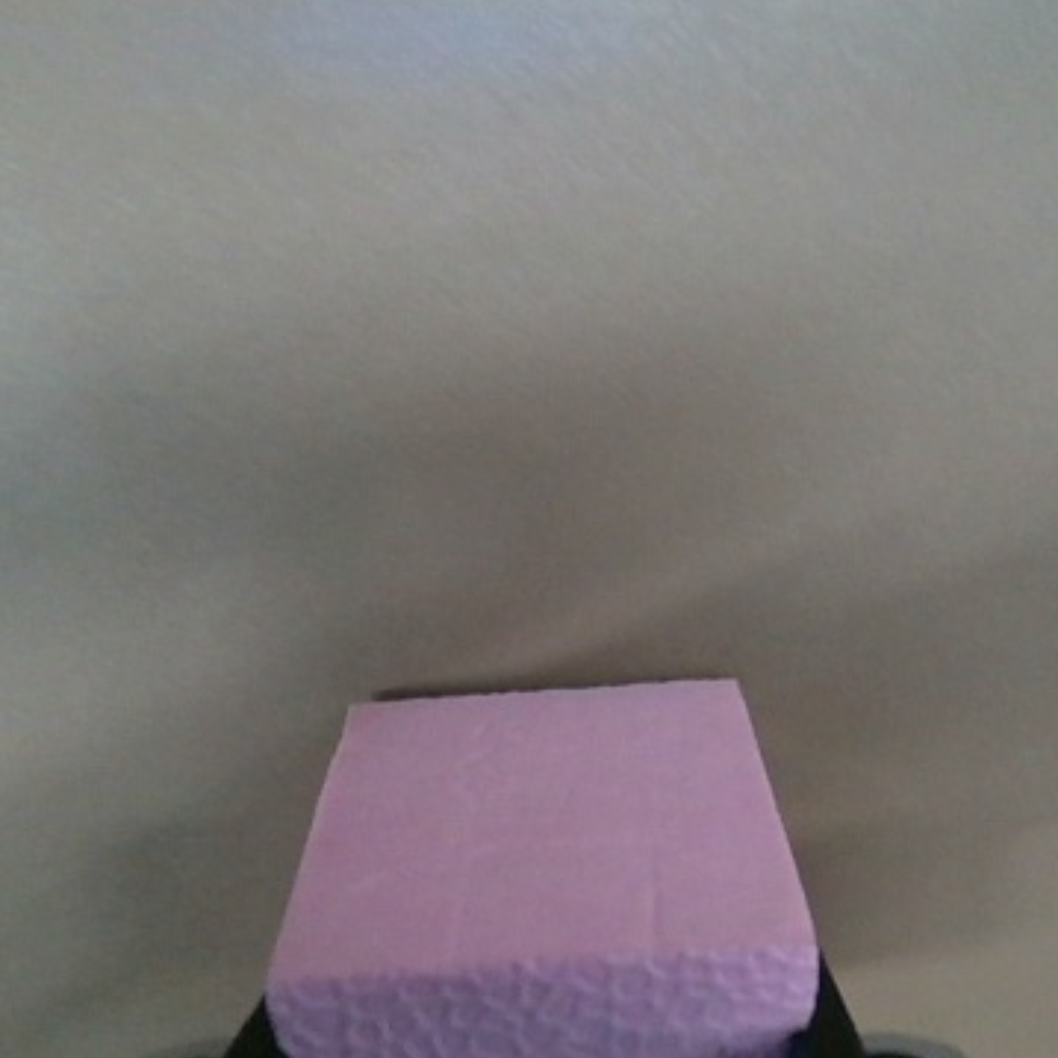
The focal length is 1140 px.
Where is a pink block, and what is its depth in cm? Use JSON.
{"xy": [549, 962], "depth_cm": 11.7}
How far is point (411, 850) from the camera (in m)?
0.135
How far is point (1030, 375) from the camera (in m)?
0.162
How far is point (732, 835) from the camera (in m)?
0.135
